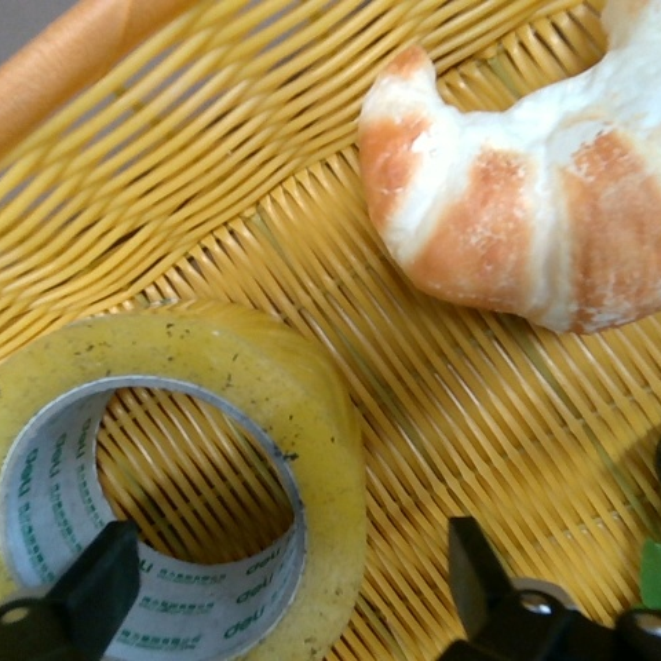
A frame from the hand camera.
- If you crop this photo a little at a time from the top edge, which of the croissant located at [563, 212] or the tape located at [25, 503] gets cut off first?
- the croissant
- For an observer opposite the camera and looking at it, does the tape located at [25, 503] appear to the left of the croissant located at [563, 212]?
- no
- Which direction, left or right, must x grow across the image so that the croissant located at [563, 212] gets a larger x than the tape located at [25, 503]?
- right
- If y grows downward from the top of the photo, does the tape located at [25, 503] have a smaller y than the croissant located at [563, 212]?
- no
